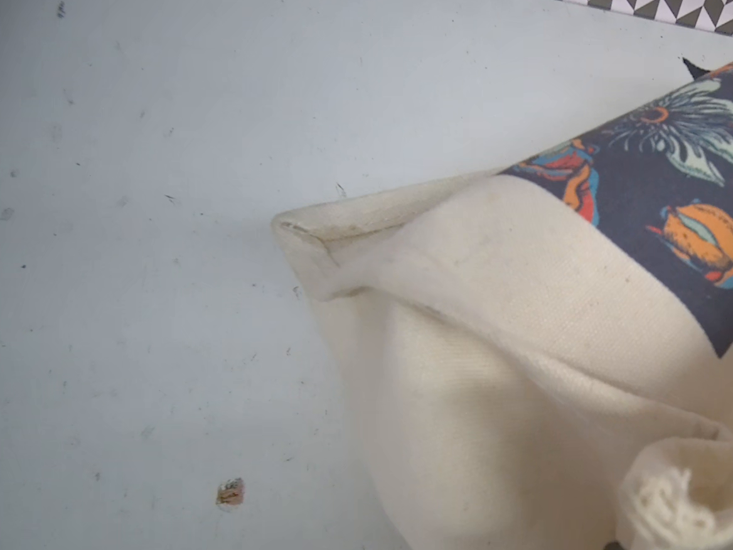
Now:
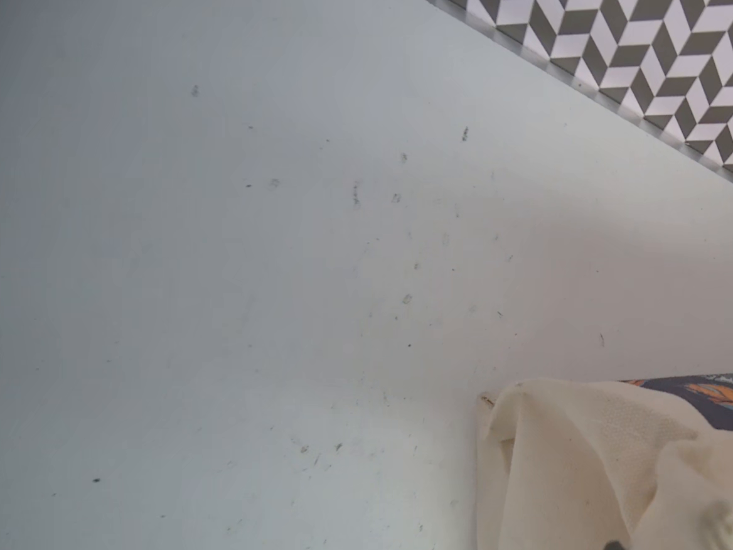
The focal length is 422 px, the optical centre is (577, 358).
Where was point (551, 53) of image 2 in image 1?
out of view
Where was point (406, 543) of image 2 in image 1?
[144, 424]
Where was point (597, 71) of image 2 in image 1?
out of view
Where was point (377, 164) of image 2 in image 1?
out of view
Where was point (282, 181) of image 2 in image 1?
out of view
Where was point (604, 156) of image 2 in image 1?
out of view
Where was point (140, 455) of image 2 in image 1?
out of view
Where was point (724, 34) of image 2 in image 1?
out of view
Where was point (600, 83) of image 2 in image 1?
out of view
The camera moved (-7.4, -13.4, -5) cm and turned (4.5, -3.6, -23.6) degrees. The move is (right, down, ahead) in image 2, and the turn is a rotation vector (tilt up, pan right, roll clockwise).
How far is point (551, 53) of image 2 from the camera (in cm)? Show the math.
Same point in image 1: out of view, so can't triangulate
Estimated depth ≈ 37.0 cm
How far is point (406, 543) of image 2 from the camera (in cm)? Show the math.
Same point in image 1: (144, 424)
Lens distortion: small, but non-square pixels can throw off triangulation
Estimated depth ≈ 24.3 cm
